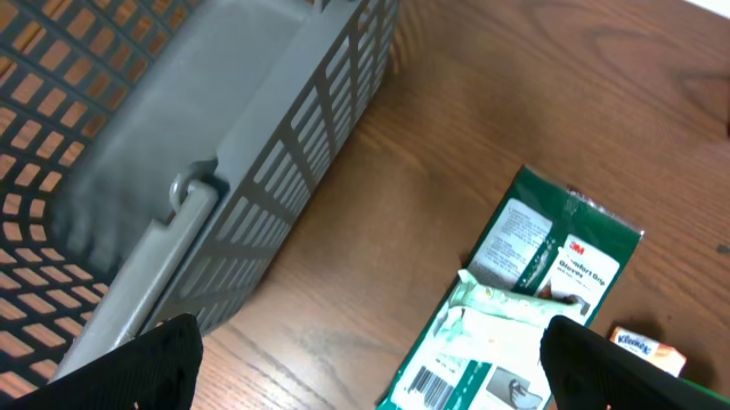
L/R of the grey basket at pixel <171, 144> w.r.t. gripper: Left
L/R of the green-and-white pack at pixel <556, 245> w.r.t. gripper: Right
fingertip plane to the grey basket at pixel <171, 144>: 32.0 centimetres
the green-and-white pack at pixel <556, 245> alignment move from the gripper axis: 19.4 centimetres to the right / 13.3 centimetres down
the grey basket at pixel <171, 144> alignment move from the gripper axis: 21.5 centimetres to the left / 4.5 centimetres down
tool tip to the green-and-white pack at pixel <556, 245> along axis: 25.4 centimetres
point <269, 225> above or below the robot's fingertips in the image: Above
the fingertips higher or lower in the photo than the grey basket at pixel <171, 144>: Lower
